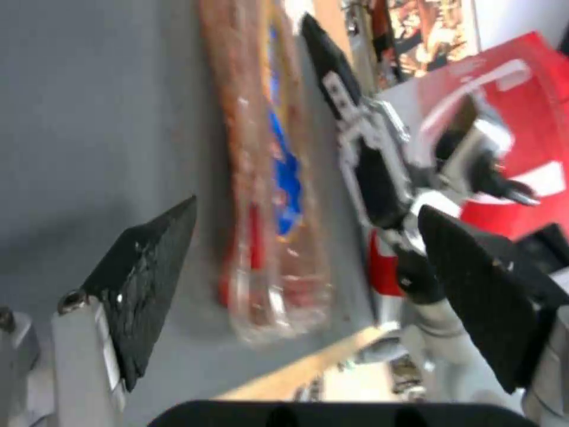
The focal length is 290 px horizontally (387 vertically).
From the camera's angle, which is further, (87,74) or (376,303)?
(376,303)

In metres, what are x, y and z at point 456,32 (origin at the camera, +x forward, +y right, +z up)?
(1.393, 0.845, 0.665)

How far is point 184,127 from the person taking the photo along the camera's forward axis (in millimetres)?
162

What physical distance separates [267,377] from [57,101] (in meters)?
0.149

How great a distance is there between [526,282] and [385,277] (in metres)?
0.367

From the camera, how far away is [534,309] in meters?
0.069

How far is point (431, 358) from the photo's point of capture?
10.45 inches

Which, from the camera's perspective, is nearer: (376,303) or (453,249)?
(453,249)

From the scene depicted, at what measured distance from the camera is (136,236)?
0.320 feet

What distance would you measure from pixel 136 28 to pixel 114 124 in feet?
0.154

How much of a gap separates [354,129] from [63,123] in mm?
160

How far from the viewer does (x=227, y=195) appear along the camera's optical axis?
0.601ft

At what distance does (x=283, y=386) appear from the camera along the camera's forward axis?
0.192 metres

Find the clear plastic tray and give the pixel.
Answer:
(267,178)

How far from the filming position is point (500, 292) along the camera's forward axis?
0.261ft

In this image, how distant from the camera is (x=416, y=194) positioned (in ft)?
0.648

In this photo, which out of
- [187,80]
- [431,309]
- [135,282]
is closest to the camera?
[135,282]

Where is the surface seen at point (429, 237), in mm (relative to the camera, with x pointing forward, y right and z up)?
(115, 59, -7)
